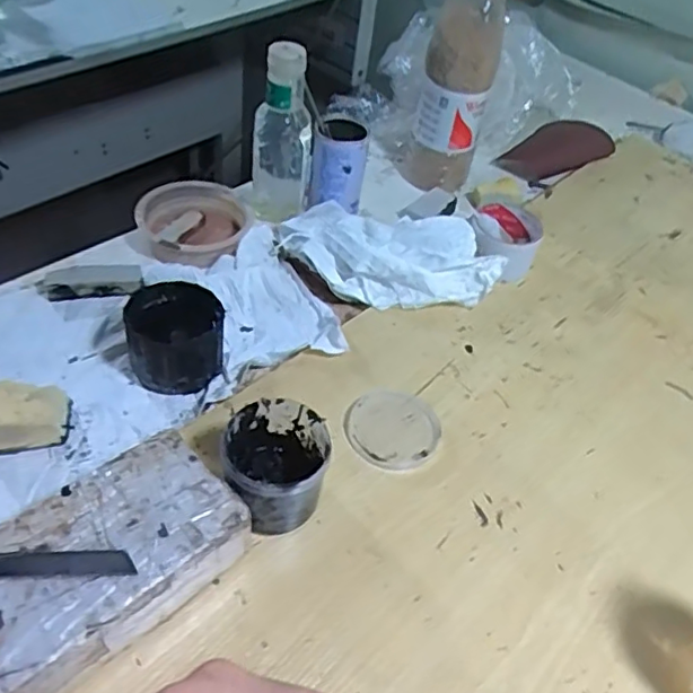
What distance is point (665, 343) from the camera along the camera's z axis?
75.0 centimetres

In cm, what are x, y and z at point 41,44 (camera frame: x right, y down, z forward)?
(-44.8, -44.3, 99.5)

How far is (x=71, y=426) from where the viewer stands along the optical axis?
1.935 ft

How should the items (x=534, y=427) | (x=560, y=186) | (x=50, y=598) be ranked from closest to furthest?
(x=50, y=598)
(x=534, y=427)
(x=560, y=186)

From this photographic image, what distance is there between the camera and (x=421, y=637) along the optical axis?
493 mm

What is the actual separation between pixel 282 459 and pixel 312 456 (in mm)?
28

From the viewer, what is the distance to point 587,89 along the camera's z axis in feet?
3.887

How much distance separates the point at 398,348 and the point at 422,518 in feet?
0.630

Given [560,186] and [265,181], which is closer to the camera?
[265,181]

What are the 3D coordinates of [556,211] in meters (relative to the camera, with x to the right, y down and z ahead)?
(0.280, -0.179, 0.900)

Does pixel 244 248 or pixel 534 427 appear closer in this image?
pixel 534 427

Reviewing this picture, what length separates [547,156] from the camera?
1.005 m

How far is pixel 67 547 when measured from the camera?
1.438ft

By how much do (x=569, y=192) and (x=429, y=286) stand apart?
1.154 feet

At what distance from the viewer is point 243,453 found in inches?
21.85

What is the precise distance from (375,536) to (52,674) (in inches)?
9.75

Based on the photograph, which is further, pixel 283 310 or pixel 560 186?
pixel 560 186

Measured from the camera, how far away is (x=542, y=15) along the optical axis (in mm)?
1311

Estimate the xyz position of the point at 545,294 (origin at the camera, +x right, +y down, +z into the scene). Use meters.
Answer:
(0.231, -0.061, 0.785)

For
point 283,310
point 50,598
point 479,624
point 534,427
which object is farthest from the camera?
point 283,310

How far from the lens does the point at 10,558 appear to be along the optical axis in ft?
1.405

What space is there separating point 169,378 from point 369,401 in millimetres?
184

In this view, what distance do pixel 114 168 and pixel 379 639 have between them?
150.3cm
